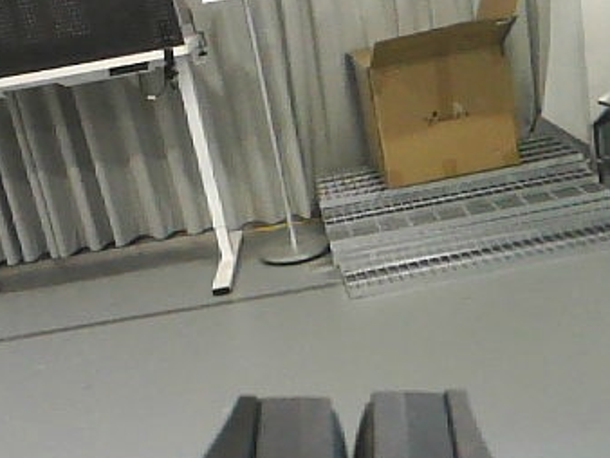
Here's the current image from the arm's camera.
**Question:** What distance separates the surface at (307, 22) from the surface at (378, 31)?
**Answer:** 0.29 m

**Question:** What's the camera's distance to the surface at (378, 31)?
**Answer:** 3.65 m

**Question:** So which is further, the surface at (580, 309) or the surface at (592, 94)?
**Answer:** The surface at (592, 94)

